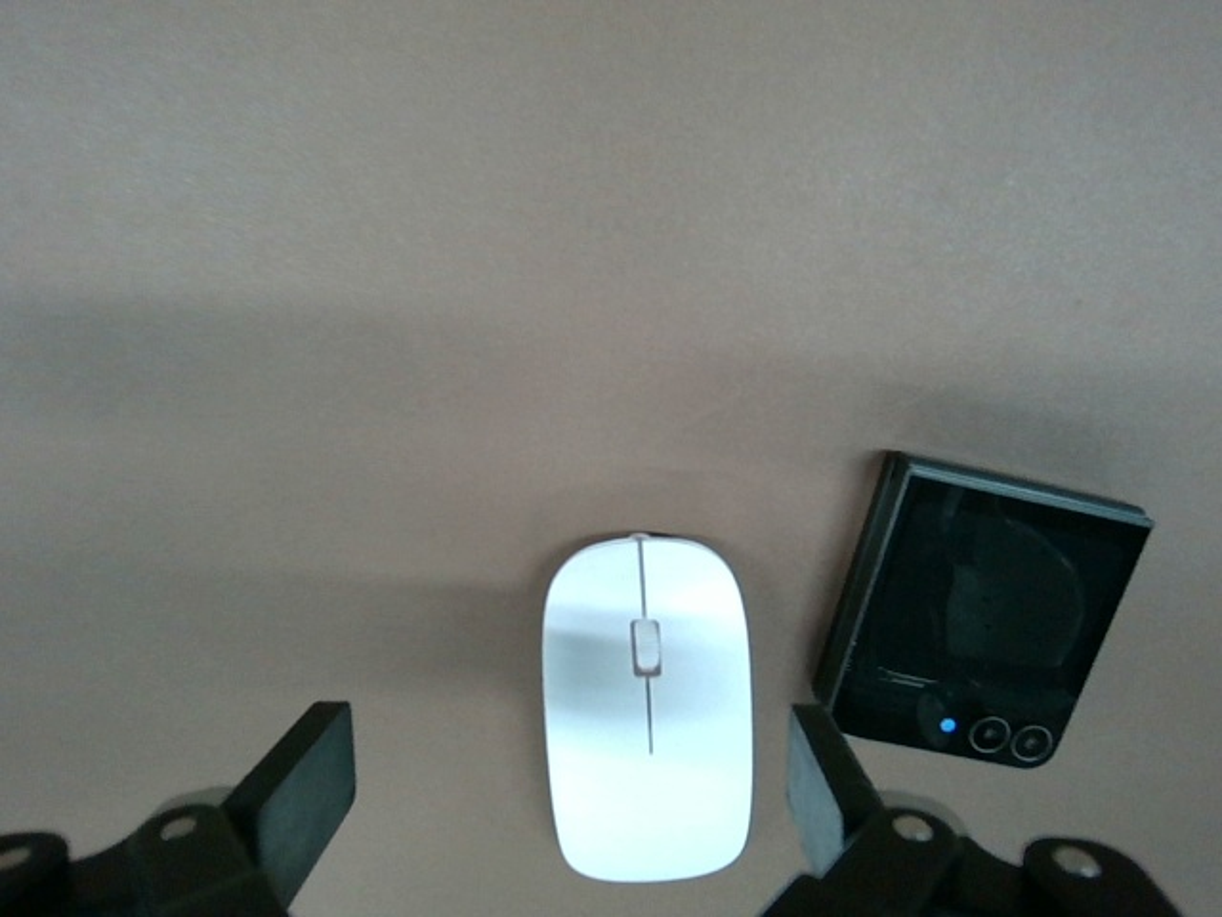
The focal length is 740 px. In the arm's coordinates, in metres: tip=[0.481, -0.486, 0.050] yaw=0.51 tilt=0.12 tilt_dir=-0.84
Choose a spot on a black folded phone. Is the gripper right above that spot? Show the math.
Black folded phone: at (984, 612)
Going straight down, the gripper lands at: (575, 673)
Offset right in the picture ~ 0.112 m
Offset up in the picture ~ 0.012 m
Picture right, in the arm's axes = (cos(yaw), sin(yaw)) = (cos(0.51), sin(0.51)) = (0.873, 0.488)
Picture up, in the arm's axes = (-sin(yaw), cos(yaw)) = (-0.488, 0.873)
Move = offset right * picture right + offset up * picture up = 0.112 * (0.873, 0.488) + 0.012 * (-0.488, 0.873) = (0.092, 0.065) m
Goal = tip + move = (0.481, -0.486) + (0.092, 0.065) = (0.573, -0.421) m
Length of the move = sqrt(0.092**2 + 0.065**2) = 0.113 m
Lined up (within 0.02 m)? 0.113 >= 0.02, so no
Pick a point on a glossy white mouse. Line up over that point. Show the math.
Glossy white mouse: at (646, 703)
Going straight down, the gripper lands at: (575, 673)
Offset right in the picture ~ 0.018 m
Offset up in the picture ~ -0.008 m
Picture right, in the arm's axes = (cos(yaw), sin(yaw)) = (cos(0.51), sin(0.51)) = (0.873, 0.488)
Picture up, in the arm's axes = (-sin(yaw), cos(yaw)) = (-0.488, 0.873)
Move = offset right * picture right + offset up * picture up = 0.018 * (0.873, 0.488) + (-0.008) * (-0.488, 0.873) = (0.020, 0.002) m
Goal = tip + move = (0.481, -0.486) + (0.020, 0.002) = (0.501, -0.484) m
Length of the move = sqrt(0.020**2 + 0.002**2) = 0.02010 m
Lined up to begin with (within 0.02 m)? 0.02010 >= 0.02, so no
